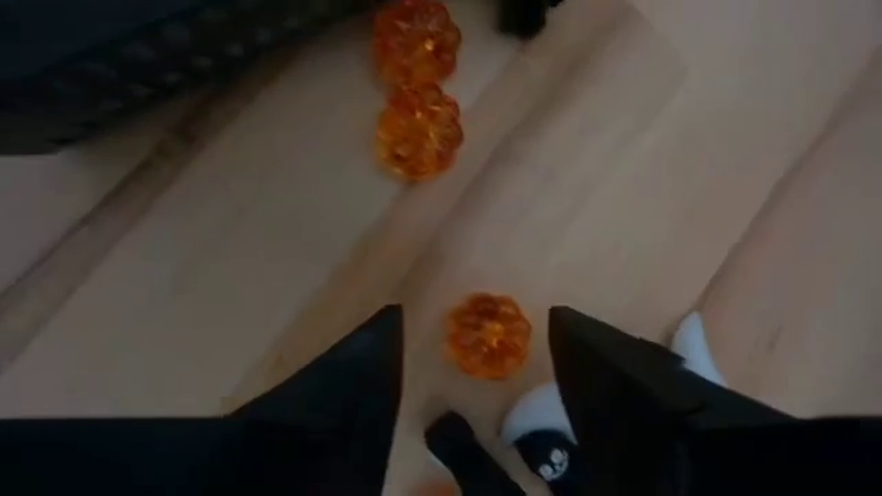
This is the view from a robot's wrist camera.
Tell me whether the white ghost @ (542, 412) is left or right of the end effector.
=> Right
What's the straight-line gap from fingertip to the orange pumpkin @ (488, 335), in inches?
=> 0.3 inches
